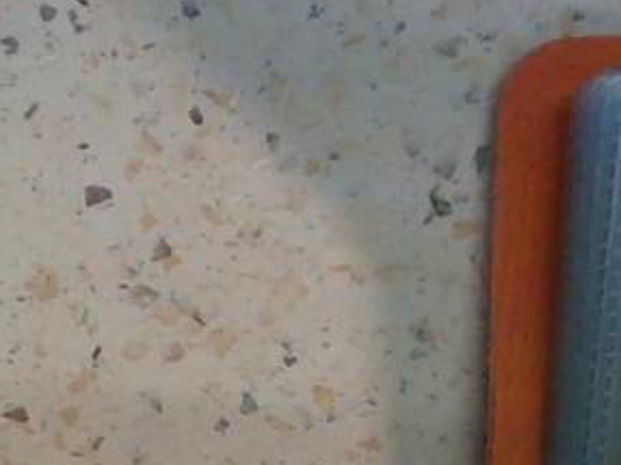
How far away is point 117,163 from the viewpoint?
0.297ft

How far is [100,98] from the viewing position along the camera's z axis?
8.9 cm

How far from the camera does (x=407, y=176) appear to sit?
0.308 feet

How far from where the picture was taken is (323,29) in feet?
0.298

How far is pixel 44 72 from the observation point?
8.8 centimetres

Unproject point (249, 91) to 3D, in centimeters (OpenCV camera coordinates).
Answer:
(-0.7, -1.5, 9.1)

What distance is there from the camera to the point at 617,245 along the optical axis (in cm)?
9.3

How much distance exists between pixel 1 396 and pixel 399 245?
4.8cm

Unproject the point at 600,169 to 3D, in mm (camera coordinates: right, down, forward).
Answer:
(30, -7, 91)

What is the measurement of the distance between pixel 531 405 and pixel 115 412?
0.047 m

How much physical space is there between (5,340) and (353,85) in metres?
0.048

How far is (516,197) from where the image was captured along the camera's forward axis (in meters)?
0.095

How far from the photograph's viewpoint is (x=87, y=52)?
0.089 metres

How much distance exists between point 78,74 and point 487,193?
0.046 m

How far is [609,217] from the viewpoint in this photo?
3.62 inches

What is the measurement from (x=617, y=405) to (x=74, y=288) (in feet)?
0.204

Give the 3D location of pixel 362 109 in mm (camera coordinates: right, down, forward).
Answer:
(5, -13, 92)
